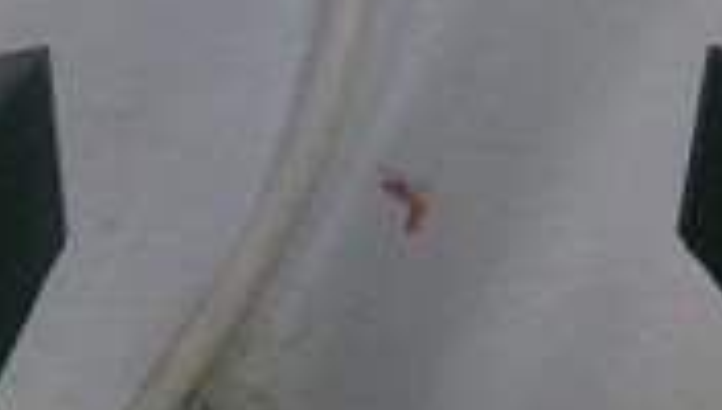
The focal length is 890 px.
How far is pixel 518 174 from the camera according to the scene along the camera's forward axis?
0.17 meters

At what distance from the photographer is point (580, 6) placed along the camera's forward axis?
171mm

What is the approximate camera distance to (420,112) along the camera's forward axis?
0.567ft

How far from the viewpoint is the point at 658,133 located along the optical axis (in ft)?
0.57

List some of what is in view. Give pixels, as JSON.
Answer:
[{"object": "white cord", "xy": [330, 112]}]

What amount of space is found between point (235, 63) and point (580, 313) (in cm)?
8.2

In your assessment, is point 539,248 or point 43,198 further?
point 539,248

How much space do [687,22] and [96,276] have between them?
0.12 m

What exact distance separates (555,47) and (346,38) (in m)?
0.04

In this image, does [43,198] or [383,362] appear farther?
[383,362]

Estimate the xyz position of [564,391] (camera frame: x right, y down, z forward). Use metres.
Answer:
(0.038, 0.035, 0.178)

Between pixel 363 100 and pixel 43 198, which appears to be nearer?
pixel 43 198

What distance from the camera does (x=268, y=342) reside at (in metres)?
0.18

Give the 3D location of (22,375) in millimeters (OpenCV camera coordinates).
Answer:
(-67, 33, 177)

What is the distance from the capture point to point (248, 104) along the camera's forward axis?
0.17 meters

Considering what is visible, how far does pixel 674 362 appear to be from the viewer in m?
0.18

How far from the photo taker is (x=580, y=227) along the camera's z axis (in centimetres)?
17.5

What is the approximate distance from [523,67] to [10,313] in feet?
0.36
